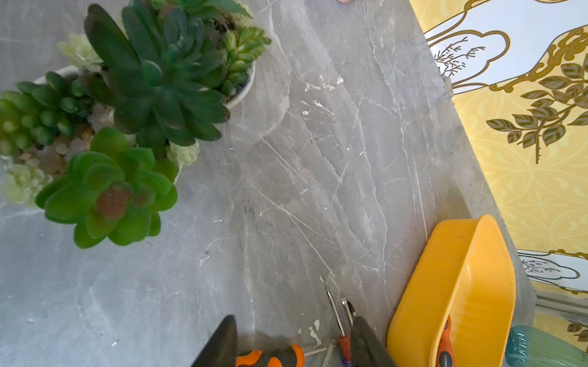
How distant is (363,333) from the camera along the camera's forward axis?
82mm

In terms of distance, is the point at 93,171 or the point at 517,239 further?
the point at 517,239

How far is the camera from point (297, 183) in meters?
0.27

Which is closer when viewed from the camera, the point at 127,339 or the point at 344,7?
the point at 127,339

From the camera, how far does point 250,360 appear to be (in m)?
0.20

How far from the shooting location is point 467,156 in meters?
0.50

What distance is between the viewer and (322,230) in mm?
281

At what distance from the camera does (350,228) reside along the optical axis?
0.31 m

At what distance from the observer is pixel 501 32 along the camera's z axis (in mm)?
406

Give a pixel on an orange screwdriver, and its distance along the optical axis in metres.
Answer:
(265, 365), 0.209 metres

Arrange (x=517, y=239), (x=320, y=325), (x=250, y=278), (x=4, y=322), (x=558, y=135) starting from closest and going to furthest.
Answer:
(x=4, y=322) → (x=250, y=278) → (x=320, y=325) → (x=558, y=135) → (x=517, y=239)

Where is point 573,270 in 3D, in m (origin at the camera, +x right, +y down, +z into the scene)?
(0.647, 0.189, 0.623)

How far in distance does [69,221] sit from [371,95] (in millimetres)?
325

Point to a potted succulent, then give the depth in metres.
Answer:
[138, 94], 0.125 metres

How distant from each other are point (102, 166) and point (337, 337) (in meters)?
0.27

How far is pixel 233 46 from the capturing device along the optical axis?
0.550ft

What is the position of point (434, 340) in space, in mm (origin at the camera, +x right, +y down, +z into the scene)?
(143, 150, 274)

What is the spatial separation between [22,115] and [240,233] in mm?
152

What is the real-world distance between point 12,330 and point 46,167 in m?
0.10
